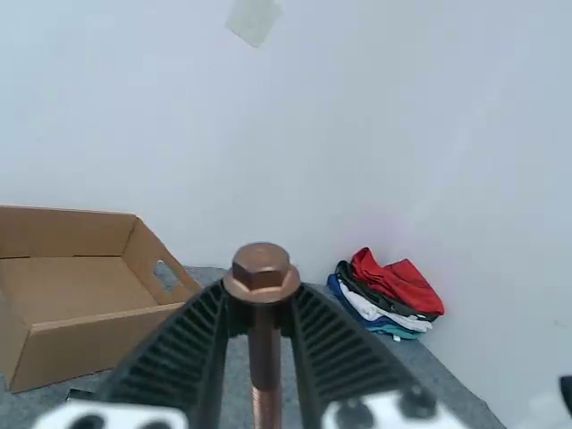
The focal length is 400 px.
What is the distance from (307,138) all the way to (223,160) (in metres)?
0.142

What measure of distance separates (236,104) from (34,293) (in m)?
0.336

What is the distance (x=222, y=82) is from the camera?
538 mm

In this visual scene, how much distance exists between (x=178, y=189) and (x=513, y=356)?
599mm

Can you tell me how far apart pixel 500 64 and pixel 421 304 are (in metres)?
0.481

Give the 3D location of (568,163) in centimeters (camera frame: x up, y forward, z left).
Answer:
(8.4, 65.7, -46.1)

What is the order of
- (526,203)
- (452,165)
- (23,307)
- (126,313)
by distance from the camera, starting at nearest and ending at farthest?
(126,313) < (23,307) < (526,203) < (452,165)

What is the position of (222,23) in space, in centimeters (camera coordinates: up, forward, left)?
(23.8, 50.5, 7.8)

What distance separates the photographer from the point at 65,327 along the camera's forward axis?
12.44 inches

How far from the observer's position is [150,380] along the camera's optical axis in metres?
0.088

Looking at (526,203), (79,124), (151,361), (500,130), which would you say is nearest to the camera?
(151,361)

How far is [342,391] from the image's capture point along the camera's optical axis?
8.3 centimetres

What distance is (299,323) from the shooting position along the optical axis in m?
0.105

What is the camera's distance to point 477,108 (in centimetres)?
79.7

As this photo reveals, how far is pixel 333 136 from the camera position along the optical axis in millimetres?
668

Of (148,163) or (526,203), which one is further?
(526,203)

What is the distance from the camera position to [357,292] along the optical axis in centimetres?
75.1

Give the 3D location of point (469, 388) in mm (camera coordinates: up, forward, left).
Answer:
(-305, 711, -324)

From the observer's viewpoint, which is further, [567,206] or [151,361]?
[567,206]

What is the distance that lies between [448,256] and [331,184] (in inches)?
11.26

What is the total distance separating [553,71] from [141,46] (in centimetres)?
67.9

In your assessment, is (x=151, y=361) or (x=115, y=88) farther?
(x=115, y=88)

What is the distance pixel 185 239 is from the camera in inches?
24.50
